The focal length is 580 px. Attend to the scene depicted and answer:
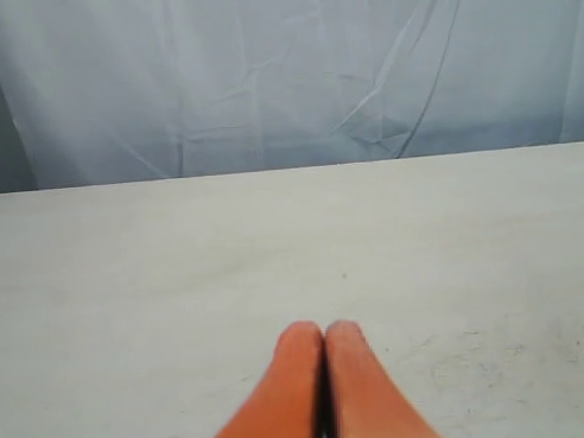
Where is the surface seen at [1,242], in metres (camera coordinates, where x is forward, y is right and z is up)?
(0.586, -0.282, -0.023)

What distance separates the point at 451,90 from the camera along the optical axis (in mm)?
713

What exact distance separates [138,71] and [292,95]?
0.182 metres

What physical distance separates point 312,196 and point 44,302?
274 millimetres

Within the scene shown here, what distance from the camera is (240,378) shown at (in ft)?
1.329

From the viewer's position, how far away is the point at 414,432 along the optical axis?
77mm

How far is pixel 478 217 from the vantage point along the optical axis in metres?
0.561

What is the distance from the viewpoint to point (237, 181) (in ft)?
2.179

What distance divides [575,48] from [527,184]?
20.3 centimetres

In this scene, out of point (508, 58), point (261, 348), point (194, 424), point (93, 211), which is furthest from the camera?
point (508, 58)

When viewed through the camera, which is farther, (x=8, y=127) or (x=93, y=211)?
(x=8, y=127)

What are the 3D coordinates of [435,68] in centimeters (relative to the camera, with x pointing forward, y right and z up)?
(69.7, 17.3, 18.2)

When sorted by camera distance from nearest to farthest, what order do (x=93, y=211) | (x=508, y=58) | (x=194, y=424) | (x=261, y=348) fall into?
(x=194, y=424) < (x=261, y=348) < (x=93, y=211) < (x=508, y=58)

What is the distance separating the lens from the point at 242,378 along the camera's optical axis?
40.5 centimetres

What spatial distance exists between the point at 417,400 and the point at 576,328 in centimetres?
14.0

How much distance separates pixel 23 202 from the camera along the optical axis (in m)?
0.657

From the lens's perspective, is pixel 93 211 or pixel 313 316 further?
pixel 93 211

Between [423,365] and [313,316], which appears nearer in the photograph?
[423,365]

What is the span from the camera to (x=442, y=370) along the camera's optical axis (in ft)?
1.302

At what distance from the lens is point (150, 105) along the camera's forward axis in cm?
71.4

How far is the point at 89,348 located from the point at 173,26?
385 mm

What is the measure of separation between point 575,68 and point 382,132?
243 mm

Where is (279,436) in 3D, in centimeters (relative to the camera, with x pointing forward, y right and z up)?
(7.6, -0.2, -2.8)
